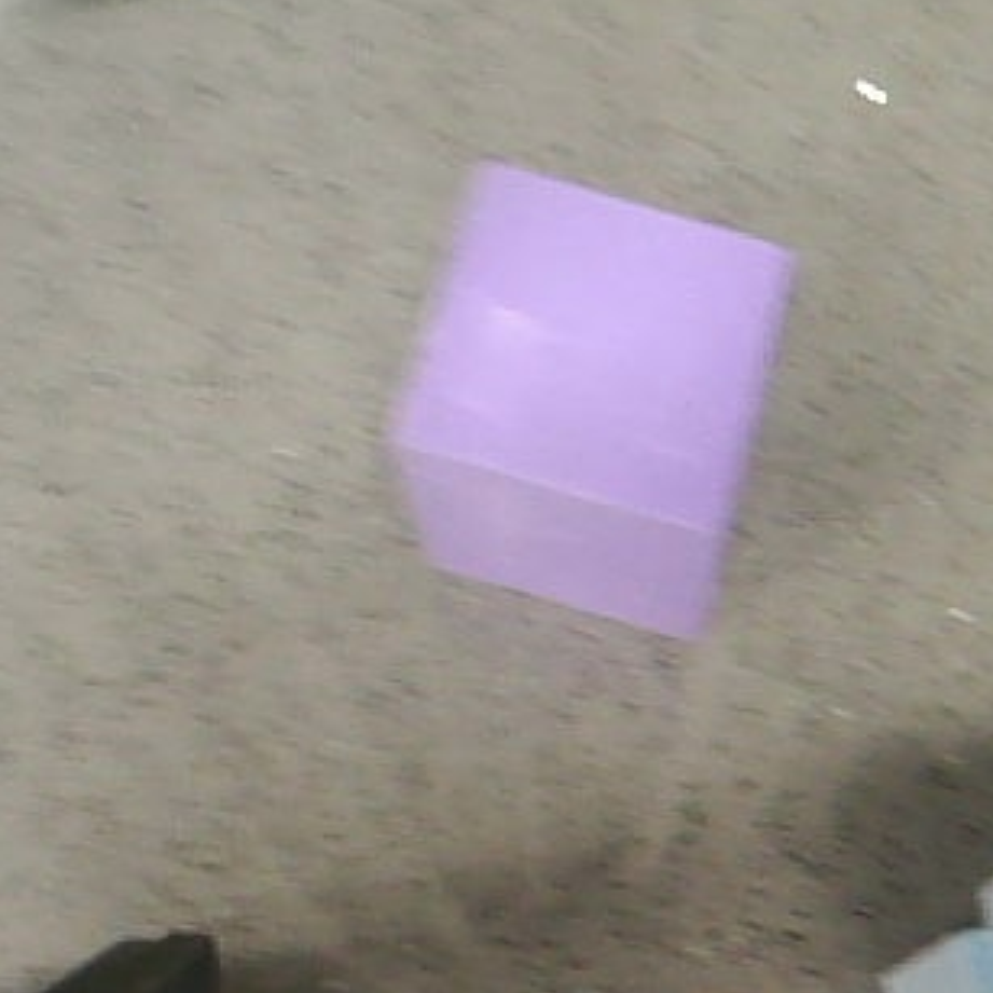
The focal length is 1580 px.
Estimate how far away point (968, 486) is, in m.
0.349
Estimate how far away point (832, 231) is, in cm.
36.6
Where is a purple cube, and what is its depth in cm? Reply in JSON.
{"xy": [577, 412], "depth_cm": 28.0}
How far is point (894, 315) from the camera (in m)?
0.361
